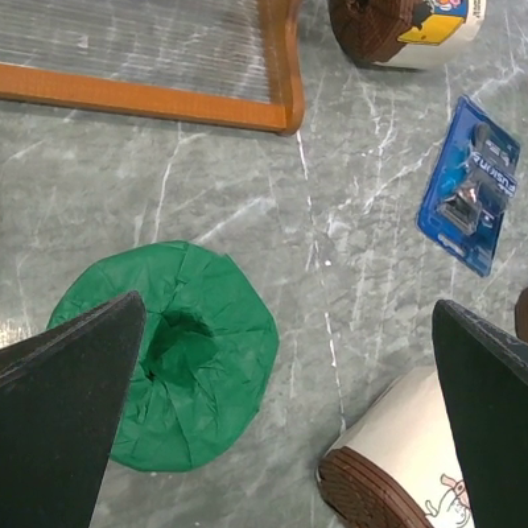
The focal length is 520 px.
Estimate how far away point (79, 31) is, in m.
0.391
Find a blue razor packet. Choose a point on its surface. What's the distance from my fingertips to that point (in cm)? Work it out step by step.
Where the fingertips would meet: at (285, 309), depth ≈ 14.9 cm
Blue razor packet: at (470, 192), depth ≈ 53.1 cm
Forward = object depth − fingertip depth = 53.1 − 14.9 = 38.2 cm
Right of the fingertips ≈ 17.5 cm
Down from the fingertips ≈ -7.5 cm
Total distance = √(forward² + right² + down²) = √(38.2² + 17.5² + (-7.5)²) = 42.7 cm
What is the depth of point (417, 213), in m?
0.510
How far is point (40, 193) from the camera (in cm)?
34.6
